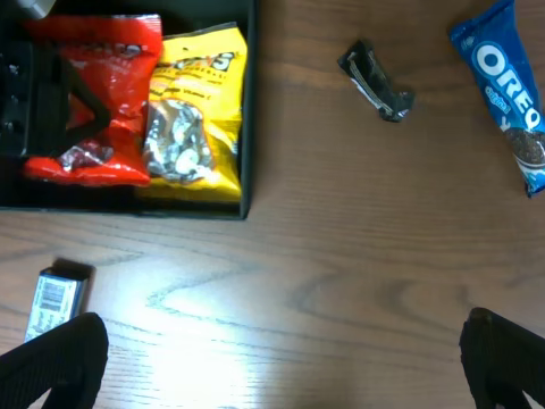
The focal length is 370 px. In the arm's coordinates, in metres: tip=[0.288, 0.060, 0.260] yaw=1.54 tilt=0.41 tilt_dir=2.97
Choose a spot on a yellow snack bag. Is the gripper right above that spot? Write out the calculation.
Yellow snack bag: at (196, 83)
Going straight down, the gripper lands at: (264, 230)
Gap right in the picture: about -0.057 m
Gap up in the picture: about 0.126 m
Picture right, in the arm's axes = (cos(yaw), sin(yaw)) = (cos(1.54), sin(1.54)) = (0.031, 1.000)
Picture up, in the arm's axes = (-sin(yaw), cos(yaw)) = (-1.000, 0.031)
Move = gap right * picture right + gap up * picture up = -0.057 * (0.031, 1.000) + 0.126 * (-1.000, 0.031) = (-0.128, -0.053) m
New position = tip + move = (0.288, 0.060) + (-0.128, -0.053) = (0.160, 0.007) m
Length of the move = sqrt((-0.128)^2 + (-0.053)^2) = 0.139 m
Lined up (within 0.02 m)? 0.139 >= 0.02, so no
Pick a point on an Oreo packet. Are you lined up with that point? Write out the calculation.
Oreo packet: at (484, 38)
Going straight down, the gripper lands at: (264, 230)
Gap right in the picture: about 0.198 m
Gap up in the picture: about 0.180 m
Picture right, in the arm's axes = (cos(yaw), sin(yaw)) = (cos(1.54), sin(1.54)) = (0.031, 1.000)
Picture up, in the arm's axes = (-sin(yaw), cos(yaw)) = (-1.000, 0.031)
Move = gap right * picture right + gap up * picture up = 0.198 * (0.031, 1.000) + 0.180 * (-1.000, 0.031) = (-0.174, 0.204) m
New position = tip + move = (0.288, 0.060) + (-0.174, 0.204) = (0.114, 0.264) m
Length of the move = sqrt((-0.174)^2 + 0.204^2) = 0.268 m
Lined up (within 0.02 m)? 0.268 >= 0.02, so no
